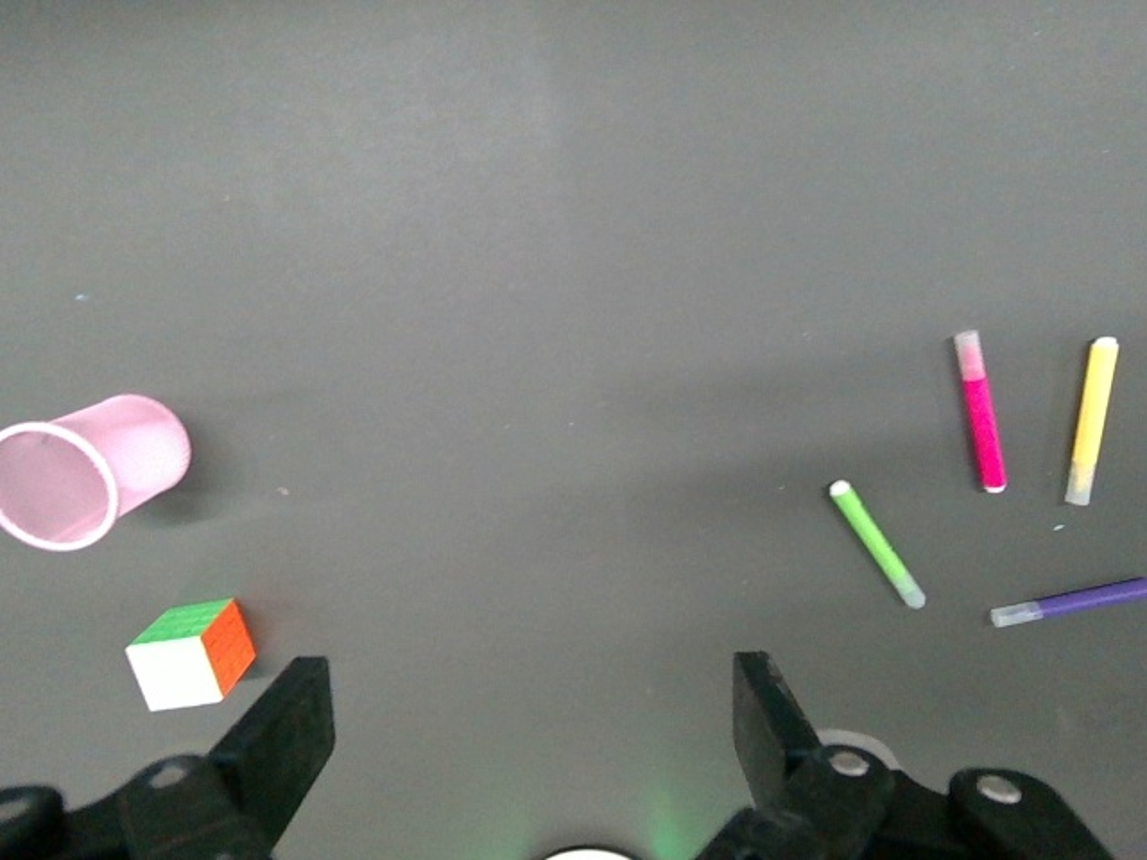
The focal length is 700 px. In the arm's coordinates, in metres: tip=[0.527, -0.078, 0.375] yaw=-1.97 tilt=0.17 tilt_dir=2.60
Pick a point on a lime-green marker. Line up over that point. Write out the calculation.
Lime-green marker: at (843, 491)
Spot straight below the gripper: (577, 390)
Gap right in the picture ≈ 0.208 m
Gap up in the picture ≈ -0.082 m
Picture right, in the arm's axes = (cos(yaw), sin(yaw)) = (cos(-1.97), sin(-1.97)) = (-0.389, -0.921)
Picture up, in the arm's axes = (-sin(yaw), cos(yaw)) = (0.921, -0.389)
Move = gap right × picture right + gap up × picture up = 0.208 × (-0.389, -0.921) + (-0.082) × (0.921, -0.389) = (-0.156, -0.160) m
New position = tip + move = (0.527, -0.078) + (-0.156, -0.160) = (0.371, -0.238) m
Length of the move = √((-0.156)² + (-0.160)²) = 0.223 m
Lined up already (within 0.02 m)? 0.223 ≥ 0.02, so no
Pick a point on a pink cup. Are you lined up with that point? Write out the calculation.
Pink cup: at (117, 464)
Spot straight below the gripper: (577, 390)
Gap right in the picture ≈ -0.308 m
Gap up in the picture ≈ -0.030 m
Picture right, in the arm's axes = (cos(yaw), sin(yaw)) = (cos(-1.97), sin(-1.97)) = (-0.389, -0.921)
Picture up, in the arm's axes = (-sin(yaw), cos(yaw)) = (0.921, -0.389)
Move = gap right × picture right + gap up × picture up = -0.308 × (-0.389, -0.921) + (-0.030) × (0.921, -0.389) = (0.092, 0.295) m
New position = tip + move = (0.527, -0.078) + (0.092, 0.295) = (0.619, 0.217) m
Length of the move = √(0.092² + 0.295²) = 0.309 m
Lined up (within 0.02 m)? 0.309 ≥ 0.02, so no
